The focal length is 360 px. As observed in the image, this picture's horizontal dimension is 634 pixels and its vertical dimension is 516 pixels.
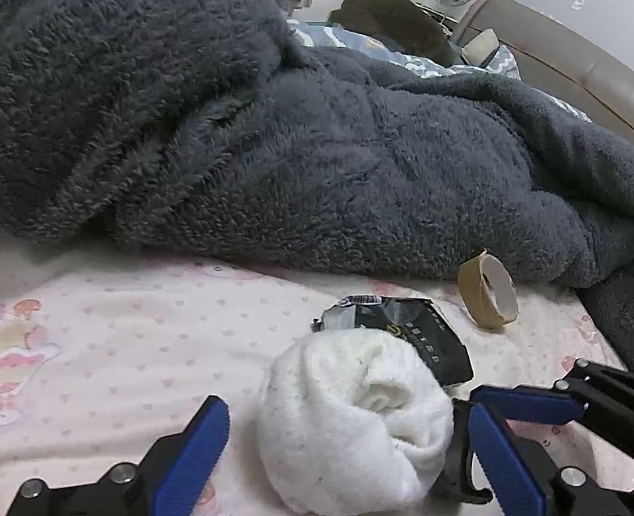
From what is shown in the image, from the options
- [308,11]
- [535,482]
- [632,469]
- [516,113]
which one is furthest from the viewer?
[308,11]

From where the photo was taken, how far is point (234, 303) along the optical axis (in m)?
0.167

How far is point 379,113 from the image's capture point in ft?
0.787

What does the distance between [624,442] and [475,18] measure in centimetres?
218.2

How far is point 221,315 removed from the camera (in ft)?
0.523

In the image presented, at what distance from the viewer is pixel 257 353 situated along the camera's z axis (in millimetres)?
152

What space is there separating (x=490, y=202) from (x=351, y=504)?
0.664 ft

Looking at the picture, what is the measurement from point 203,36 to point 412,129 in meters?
0.157

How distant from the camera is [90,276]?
0.478ft

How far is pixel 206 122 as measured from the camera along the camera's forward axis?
0.487 feet

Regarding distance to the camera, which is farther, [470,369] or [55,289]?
[470,369]

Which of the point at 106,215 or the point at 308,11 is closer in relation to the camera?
the point at 106,215

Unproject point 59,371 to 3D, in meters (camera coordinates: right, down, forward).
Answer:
(-0.108, 0.041, 0.114)

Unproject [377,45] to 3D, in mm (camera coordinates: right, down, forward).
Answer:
(114, -451, 652)

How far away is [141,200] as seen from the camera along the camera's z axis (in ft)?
0.466

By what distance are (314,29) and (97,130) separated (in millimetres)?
627

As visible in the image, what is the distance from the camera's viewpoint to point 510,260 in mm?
246
